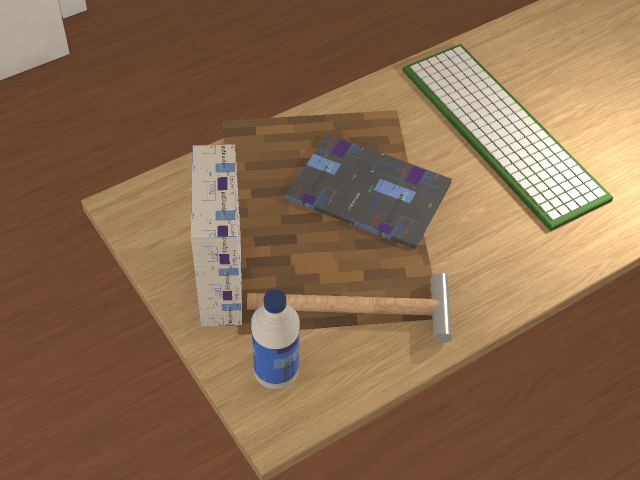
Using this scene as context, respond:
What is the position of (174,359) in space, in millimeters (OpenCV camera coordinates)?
(-329, 271, 2361)

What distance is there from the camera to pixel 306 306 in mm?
1562

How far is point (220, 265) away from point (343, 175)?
37.5 centimetres

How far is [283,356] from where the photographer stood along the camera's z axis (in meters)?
1.43

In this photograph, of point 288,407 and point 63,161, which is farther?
point 63,161

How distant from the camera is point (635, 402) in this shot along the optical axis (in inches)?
91.37

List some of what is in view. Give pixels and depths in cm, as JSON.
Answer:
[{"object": "book", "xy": [370, 190], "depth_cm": 172.1}, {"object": "hammer", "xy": [378, 305], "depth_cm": 156.2}]

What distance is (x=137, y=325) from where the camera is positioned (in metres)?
2.42

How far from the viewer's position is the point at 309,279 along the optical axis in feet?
5.31

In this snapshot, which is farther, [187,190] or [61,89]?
[61,89]

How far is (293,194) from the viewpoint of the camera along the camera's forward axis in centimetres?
171.1

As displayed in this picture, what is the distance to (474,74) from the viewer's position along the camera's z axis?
1895mm

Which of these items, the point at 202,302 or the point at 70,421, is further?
the point at 70,421

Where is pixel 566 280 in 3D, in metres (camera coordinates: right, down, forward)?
(0.386, 0.063, 1.631)

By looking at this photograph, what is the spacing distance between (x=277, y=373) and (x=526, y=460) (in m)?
0.96

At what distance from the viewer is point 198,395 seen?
230.5cm

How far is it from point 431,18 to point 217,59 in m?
0.66

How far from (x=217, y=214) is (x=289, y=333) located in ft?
0.62
